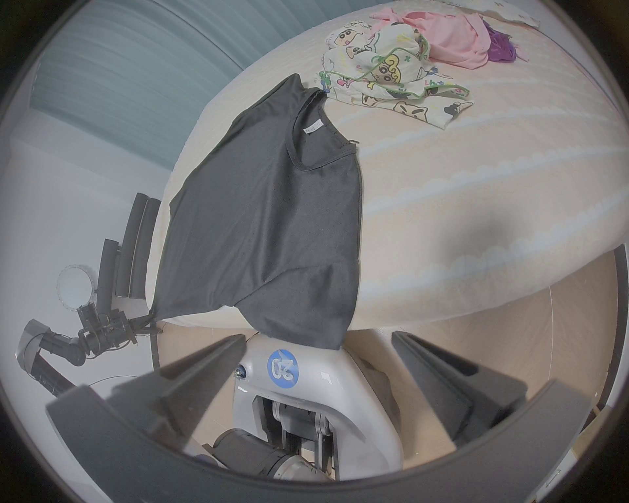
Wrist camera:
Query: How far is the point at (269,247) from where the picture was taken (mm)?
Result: 195 mm
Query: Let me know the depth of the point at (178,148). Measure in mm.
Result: 1548 mm
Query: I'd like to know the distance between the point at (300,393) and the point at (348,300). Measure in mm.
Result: 309 mm
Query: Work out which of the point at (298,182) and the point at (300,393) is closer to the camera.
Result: the point at (298,182)
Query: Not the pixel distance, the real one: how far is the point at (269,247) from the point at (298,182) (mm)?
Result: 91 mm
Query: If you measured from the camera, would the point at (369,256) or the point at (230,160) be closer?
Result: the point at (369,256)
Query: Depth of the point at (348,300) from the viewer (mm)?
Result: 157 mm
